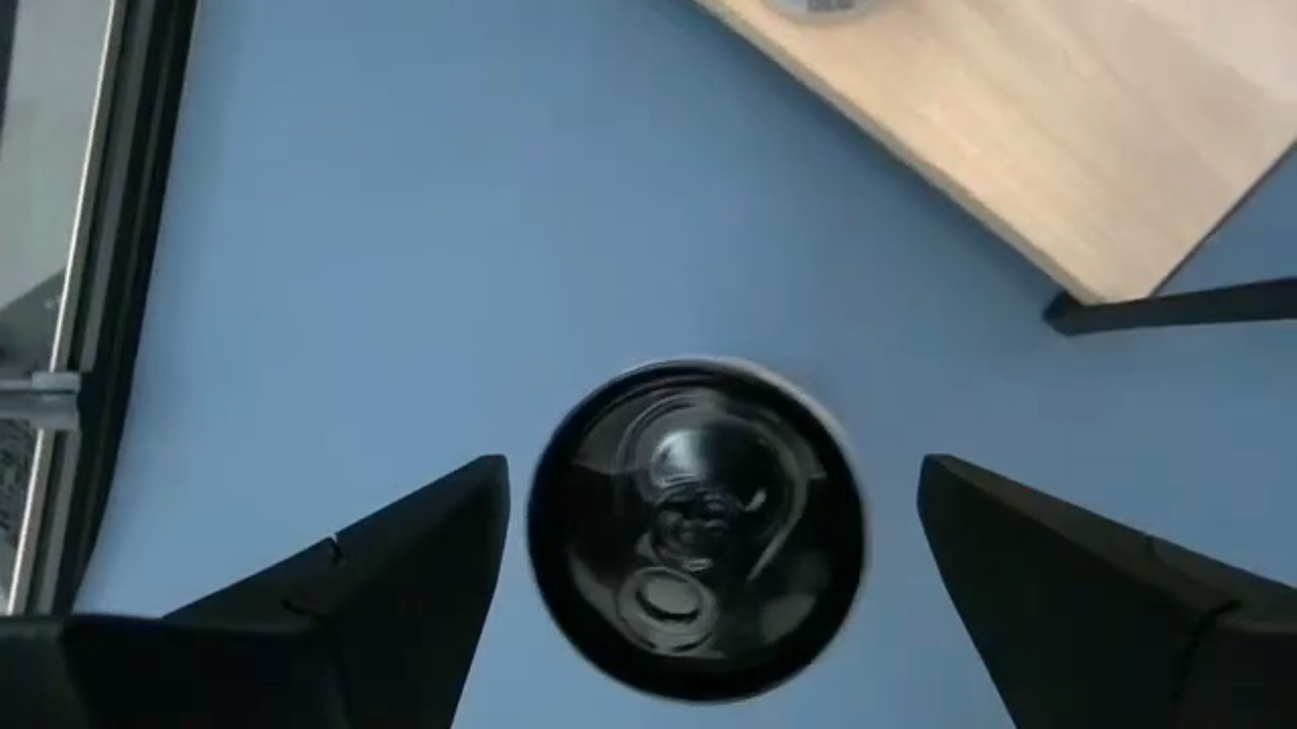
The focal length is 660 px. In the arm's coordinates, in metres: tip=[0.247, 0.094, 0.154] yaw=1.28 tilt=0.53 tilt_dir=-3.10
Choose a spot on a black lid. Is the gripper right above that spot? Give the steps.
Black lid: at (698, 531)
Where the gripper would land: (714, 484)
Offset right in the picture ~ -0.002 m
Offset up in the picture ~ -0.007 m
Picture right, in the arm's axes = (cos(yaw), sin(yaw)) = (cos(1.28), sin(1.28)) = (0.287, 0.958)
Picture up, in the arm's axes = (-sin(yaw), cos(yaw)) = (-0.958, 0.287)
Move = offset right * picture right + offset up * picture up = -0.002 * (0.287, 0.958) + (-0.007) * (-0.958, 0.287) = (0.006, -0.004) m
Goal = tip + move = (0.247, 0.094) + (0.006, -0.004) = (0.253, 0.090) m
Length of the move = sqrt(0.006**2 + (-0.004)**2) = 0.007 m
Lined up (within 0.02 m)? 0.007 < 0.02, so yes
